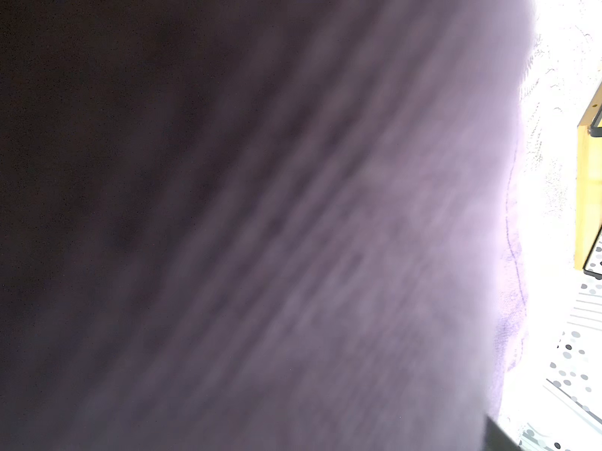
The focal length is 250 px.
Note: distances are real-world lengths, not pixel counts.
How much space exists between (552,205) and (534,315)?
163mm

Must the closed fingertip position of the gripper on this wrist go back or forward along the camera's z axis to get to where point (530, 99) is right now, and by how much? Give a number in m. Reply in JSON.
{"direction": "forward", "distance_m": 0.093}

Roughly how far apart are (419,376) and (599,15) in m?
0.389

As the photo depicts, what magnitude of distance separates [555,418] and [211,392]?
0.766 m

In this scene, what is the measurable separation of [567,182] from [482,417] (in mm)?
382

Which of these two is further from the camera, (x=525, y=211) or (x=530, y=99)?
(x=525, y=211)

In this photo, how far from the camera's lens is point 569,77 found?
0.222 metres

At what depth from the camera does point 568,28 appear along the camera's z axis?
198mm

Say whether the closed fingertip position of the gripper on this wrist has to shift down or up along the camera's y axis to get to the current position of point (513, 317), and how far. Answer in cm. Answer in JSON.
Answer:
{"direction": "down", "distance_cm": 5.4}

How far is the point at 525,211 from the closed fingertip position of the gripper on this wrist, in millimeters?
264

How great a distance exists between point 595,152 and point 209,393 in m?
0.476

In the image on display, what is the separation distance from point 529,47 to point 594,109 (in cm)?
20.7

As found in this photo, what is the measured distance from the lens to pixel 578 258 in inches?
15.56

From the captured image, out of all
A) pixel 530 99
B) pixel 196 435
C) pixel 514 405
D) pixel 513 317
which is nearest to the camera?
pixel 196 435

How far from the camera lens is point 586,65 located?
0.238 meters

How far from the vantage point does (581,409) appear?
46.0 centimetres

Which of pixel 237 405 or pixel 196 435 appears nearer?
pixel 196 435

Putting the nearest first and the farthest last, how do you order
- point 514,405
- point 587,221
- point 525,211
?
point 525,211, point 587,221, point 514,405

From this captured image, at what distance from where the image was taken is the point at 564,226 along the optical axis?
32.5cm

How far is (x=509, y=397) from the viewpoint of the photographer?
363 millimetres

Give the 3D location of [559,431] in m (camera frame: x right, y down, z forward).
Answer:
(0.532, 0.397, 0.469)

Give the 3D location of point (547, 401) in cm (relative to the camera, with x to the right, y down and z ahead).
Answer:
(53.6, 35.8, 49.9)

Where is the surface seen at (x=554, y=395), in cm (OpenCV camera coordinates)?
(54.8, 34.5, 49.4)

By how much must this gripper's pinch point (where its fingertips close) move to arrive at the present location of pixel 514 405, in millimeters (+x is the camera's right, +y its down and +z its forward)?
(356, 238, 302)

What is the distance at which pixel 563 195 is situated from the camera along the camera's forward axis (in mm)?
292

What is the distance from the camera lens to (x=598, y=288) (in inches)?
20.30

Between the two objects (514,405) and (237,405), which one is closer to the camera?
(237,405)
